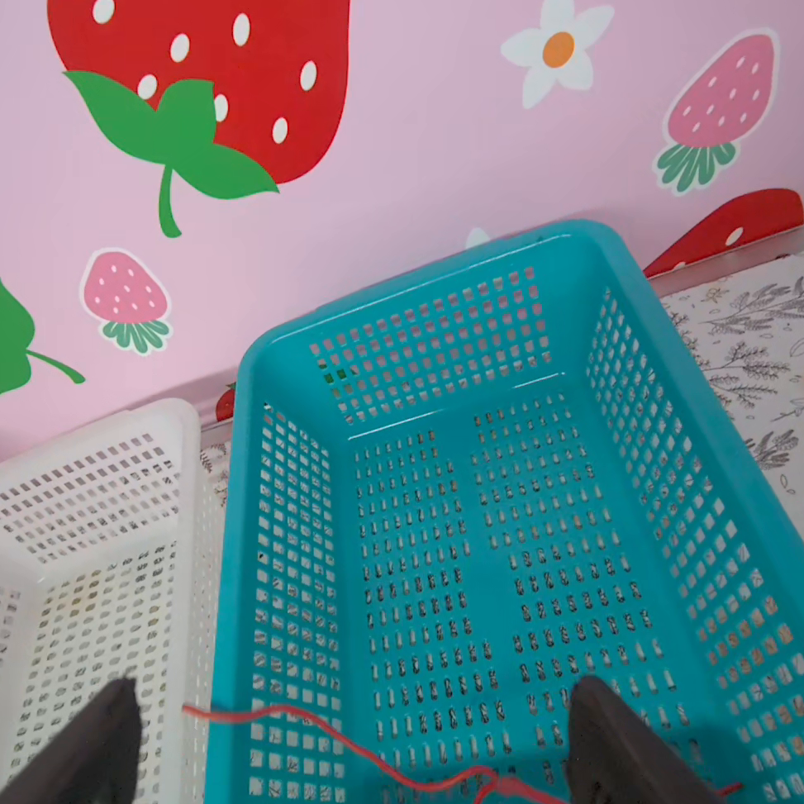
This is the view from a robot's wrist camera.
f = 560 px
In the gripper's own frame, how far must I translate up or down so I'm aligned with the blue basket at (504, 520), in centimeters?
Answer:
In the gripper's frame, the vertical correction needed to align with the blue basket at (504, 520) is 15.0 cm down.
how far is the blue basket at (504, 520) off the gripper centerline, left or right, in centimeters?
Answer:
The lateral shift required before the jaws line up with the blue basket at (504, 520) is 10.4 cm right.
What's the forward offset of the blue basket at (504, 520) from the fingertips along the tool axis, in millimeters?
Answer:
The axial distance from the jaws to the blue basket at (504, 520) is 234 mm.
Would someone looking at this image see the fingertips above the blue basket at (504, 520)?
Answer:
No.
